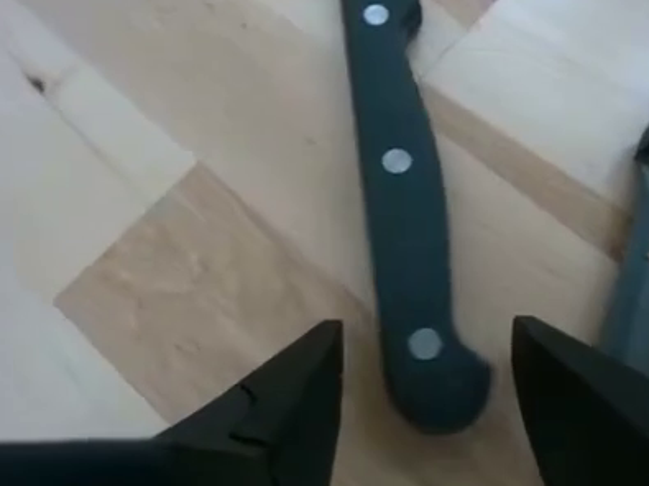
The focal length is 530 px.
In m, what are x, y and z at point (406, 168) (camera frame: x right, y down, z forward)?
(0.018, -0.016, 0.111)

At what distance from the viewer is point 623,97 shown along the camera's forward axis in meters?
0.12

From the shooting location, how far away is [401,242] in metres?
0.11

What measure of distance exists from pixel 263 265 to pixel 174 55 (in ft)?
0.21

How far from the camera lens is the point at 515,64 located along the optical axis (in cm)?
13.1

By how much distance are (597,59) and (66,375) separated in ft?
0.48

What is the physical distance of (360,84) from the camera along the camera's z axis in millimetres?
120

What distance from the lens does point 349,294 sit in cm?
11.7

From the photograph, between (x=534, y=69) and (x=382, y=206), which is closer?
(x=382, y=206)

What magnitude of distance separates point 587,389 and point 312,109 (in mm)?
92

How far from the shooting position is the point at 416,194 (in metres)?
0.11

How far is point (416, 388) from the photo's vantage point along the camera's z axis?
0.323 ft

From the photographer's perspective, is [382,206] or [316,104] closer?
[382,206]

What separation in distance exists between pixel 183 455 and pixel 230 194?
94 mm

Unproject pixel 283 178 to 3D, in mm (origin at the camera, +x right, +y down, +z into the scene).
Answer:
(-9, -15, 129)

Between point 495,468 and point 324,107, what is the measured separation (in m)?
0.09

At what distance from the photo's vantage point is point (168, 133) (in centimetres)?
13.7

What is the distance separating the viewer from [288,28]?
0.468ft

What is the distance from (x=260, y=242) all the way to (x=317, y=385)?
5.1cm

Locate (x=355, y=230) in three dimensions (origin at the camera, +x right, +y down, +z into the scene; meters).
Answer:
(0.007, -0.003, 0.122)
